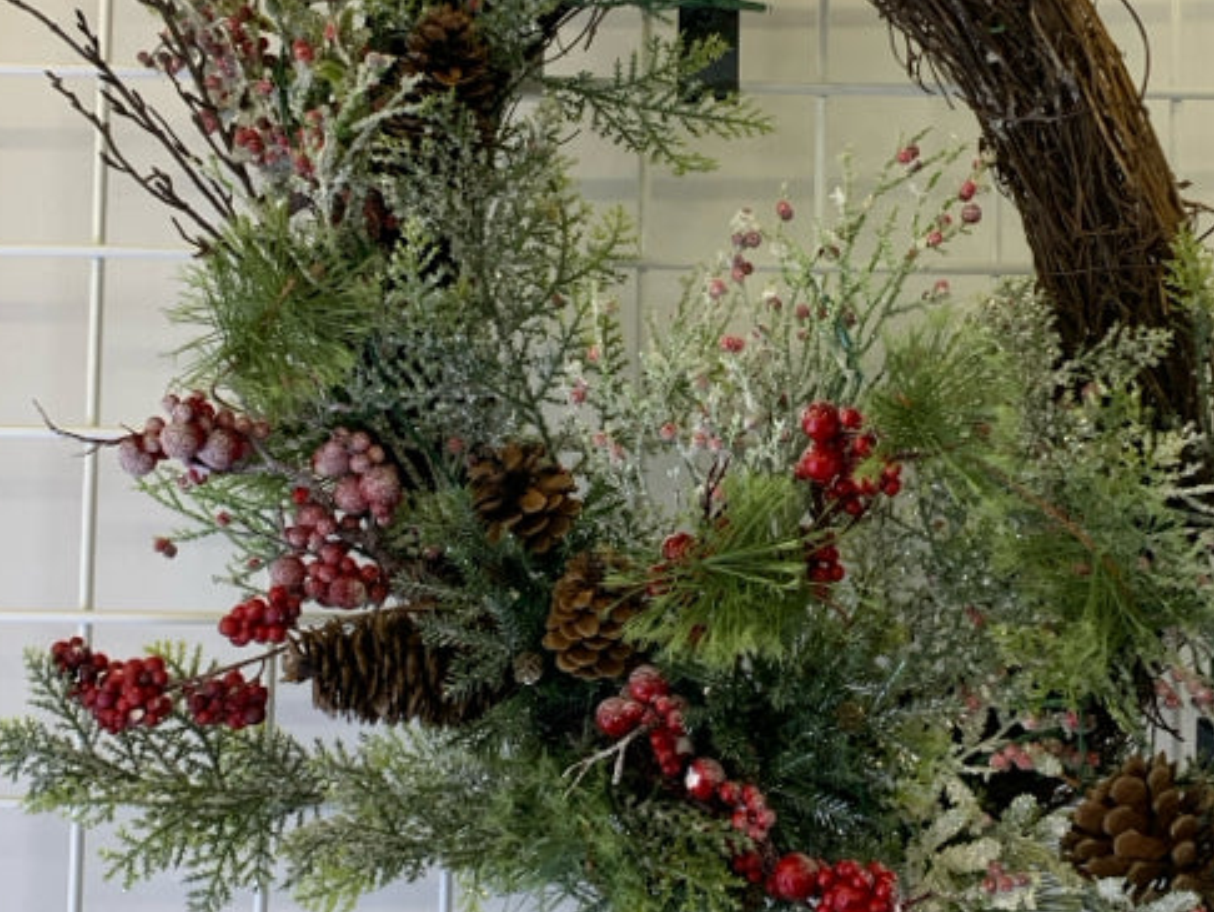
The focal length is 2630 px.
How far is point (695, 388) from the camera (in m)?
0.969
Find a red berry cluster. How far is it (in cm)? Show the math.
Pixel: (153, 690)
Edges: (56, 668), (266, 710)
Span in the image = sqrt((266 - 56)^2 + (710 - 668)^2) = 214 px
True span: about 8.0 cm
Distance = focal length * true span / span in the image = 2630 * 8.0 / 214 = 98.3 cm
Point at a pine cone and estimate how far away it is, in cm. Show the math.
Pixel: (380, 670)
Edges: (286, 645), (493, 700)
Span in the image = sqrt((493 - 286)^2 + (700 - 645)^2) = 214 px
True span: about 7.9 cm
Distance = focal length * true span / span in the image = 2630 * 7.9 / 214 = 97.1 cm
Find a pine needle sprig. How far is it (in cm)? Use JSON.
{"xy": [161, 788], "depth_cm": 99.0}
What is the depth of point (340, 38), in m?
0.999
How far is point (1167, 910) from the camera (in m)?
0.964
